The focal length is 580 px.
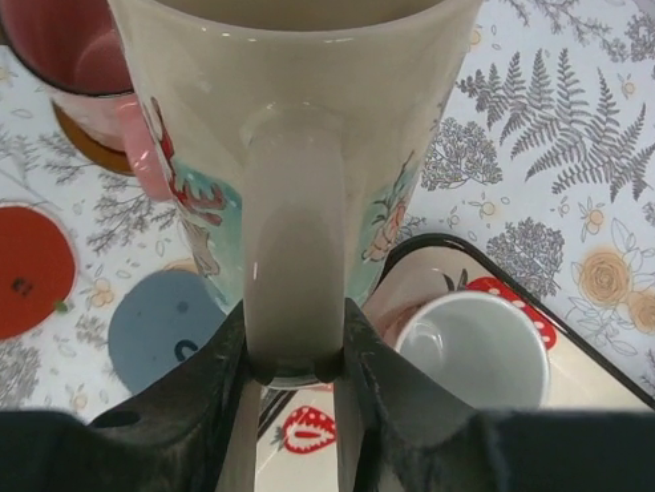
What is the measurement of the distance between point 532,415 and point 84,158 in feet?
1.197

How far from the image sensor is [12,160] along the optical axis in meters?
0.346

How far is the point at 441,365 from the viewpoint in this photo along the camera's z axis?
0.377 meters

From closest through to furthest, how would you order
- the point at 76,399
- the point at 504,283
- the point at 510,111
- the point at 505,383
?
the point at 505,383
the point at 76,399
the point at 504,283
the point at 510,111

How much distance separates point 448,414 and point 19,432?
56 mm

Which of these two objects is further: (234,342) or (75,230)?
(75,230)

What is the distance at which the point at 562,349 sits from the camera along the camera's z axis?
0.394 metres

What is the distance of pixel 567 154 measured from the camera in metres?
0.414

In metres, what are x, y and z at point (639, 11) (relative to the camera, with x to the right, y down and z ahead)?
(0.231, -0.174, 0.432)

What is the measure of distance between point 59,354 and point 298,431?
156 mm

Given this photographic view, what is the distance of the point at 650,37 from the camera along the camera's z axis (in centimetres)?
43.2

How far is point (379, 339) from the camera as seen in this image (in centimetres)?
11.1

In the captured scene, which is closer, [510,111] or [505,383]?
[505,383]

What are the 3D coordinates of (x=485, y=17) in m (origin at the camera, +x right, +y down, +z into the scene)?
(0.111, -0.161, 0.409)

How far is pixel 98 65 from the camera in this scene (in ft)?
1.130

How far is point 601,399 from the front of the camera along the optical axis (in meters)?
0.399

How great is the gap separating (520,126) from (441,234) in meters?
0.103
